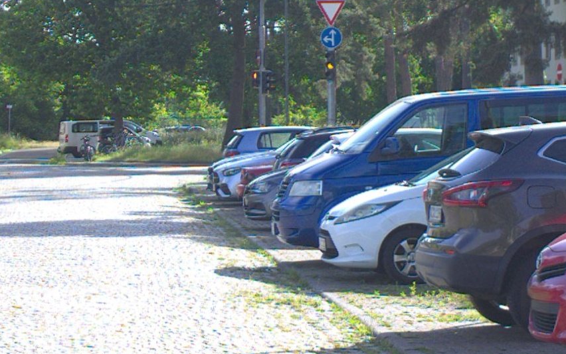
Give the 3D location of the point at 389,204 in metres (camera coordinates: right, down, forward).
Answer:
(1.07, 0.28, 22.89)

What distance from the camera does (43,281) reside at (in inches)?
878

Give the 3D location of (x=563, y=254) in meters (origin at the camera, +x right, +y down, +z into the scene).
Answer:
(1.78, 0.49, 14.54)

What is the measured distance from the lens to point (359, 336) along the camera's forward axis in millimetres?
17757

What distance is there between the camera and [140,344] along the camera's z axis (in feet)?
51.7

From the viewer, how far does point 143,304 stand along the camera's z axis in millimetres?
19763

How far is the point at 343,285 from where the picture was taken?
903 inches

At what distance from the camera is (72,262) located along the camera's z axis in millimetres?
25675

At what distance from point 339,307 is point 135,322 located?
308cm

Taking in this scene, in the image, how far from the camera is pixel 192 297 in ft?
68.4

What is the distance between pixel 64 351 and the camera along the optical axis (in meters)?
15.2

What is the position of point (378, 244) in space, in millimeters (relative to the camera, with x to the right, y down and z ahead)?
(957, 662, 22783)

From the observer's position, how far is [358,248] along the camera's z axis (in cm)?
2290
